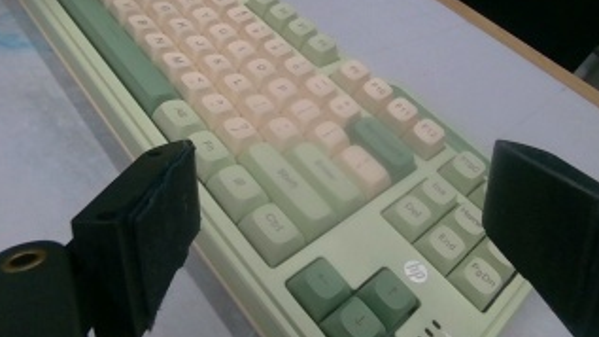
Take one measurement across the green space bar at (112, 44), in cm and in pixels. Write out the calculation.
Real size ≈ 1.7 cm
Endpoints: (101, 54), (126, 34)
Apparent size = √((126 − 101)² + (54 − 34)²) = 32 px
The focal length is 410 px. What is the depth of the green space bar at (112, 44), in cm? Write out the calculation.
Depth = focal length × real size ÷ apparent size = 410 × 1.7 ÷ 32 = 21.8 cm
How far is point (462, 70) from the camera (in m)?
0.362
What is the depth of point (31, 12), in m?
0.243
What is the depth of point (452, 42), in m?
0.397
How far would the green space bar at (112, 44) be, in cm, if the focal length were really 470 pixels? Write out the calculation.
Depth = focal length × real size ÷ apparent size = 470 × 1.7 ÷ 32 = 25.0 cm
